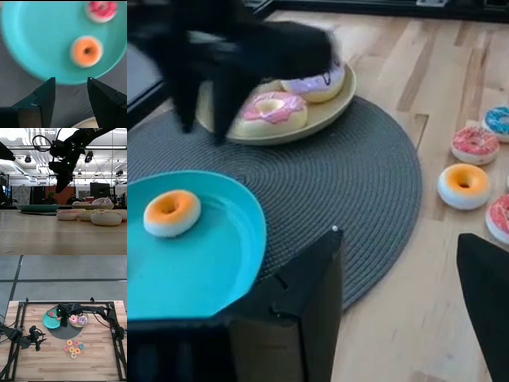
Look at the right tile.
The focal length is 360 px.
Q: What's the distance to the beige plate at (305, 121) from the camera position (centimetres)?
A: 40.2 centimetres
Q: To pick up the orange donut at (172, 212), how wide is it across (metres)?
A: 0.047 metres
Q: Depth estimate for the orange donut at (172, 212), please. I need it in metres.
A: 0.319 metres
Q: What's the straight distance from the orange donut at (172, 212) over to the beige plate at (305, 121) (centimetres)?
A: 16.3 centimetres
